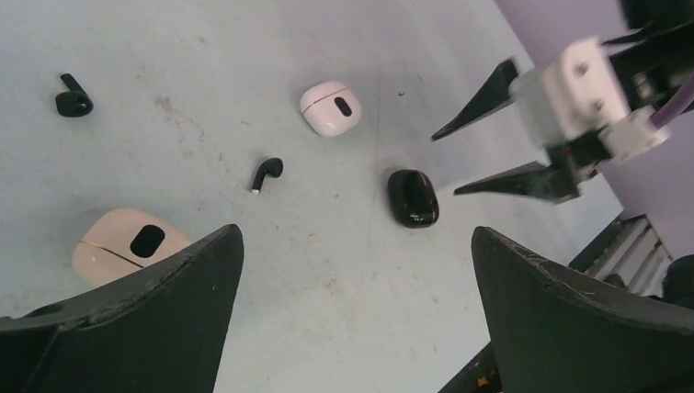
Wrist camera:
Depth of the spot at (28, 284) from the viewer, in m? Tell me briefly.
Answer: Seen from the camera, the spot at (28, 284) lies at a depth of 0.196 metres.
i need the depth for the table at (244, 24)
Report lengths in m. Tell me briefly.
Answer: The table at (244, 24) appears at a camera distance of 0.341 metres.
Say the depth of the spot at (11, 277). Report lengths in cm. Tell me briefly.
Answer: Relative to the camera, the spot at (11, 277) sits at a depth of 19.4 centimetres.
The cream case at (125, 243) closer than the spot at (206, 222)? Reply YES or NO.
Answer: YES
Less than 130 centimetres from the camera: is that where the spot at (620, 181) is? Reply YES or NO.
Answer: YES
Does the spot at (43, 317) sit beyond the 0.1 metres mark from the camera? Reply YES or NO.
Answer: NO
